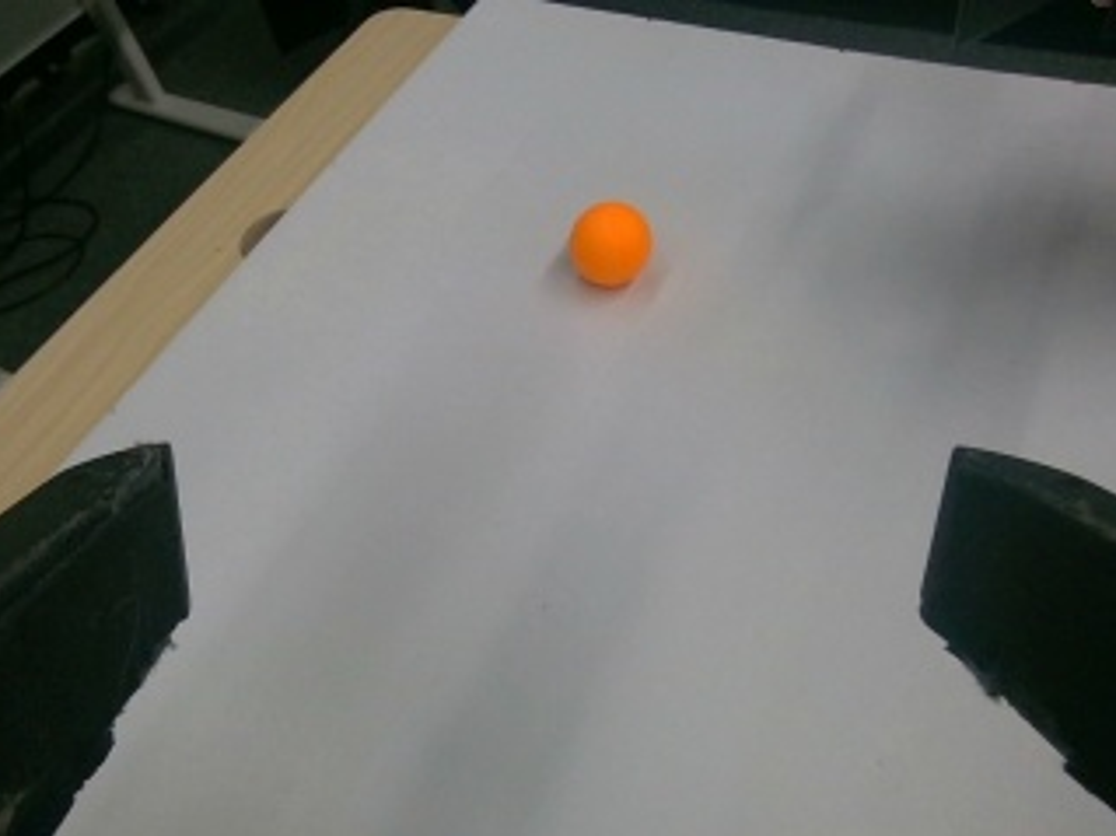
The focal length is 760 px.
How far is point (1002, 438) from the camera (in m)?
0.317
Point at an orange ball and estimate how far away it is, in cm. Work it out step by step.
Location: (613, 229)
Endpoints: (571, 244), (652, 244)
Span in the image = 652 − 571 = 81 px
True span ≈ 3.9 cm
Distance = focal length × true span / span in the image = 760 × 3.9 / 81 = 36.6 cm
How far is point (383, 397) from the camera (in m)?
0.372
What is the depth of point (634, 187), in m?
0.422
